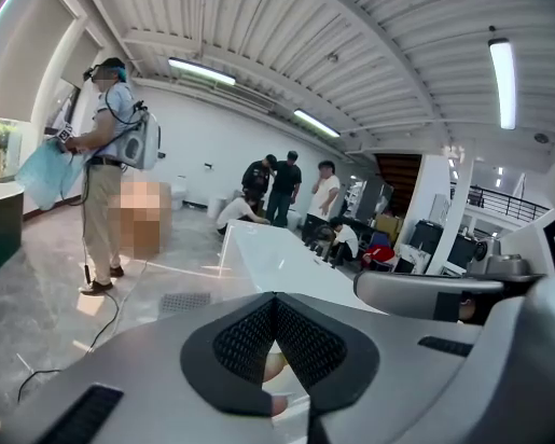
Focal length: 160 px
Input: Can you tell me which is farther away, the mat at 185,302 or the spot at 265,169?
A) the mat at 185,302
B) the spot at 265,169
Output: B
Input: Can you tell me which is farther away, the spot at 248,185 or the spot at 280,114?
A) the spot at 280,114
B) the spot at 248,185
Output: A
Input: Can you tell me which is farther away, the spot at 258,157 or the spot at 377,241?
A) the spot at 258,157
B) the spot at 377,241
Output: A
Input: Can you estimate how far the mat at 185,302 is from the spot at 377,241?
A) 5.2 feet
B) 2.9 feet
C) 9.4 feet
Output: C
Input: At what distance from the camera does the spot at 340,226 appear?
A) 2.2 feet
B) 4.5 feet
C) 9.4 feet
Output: C
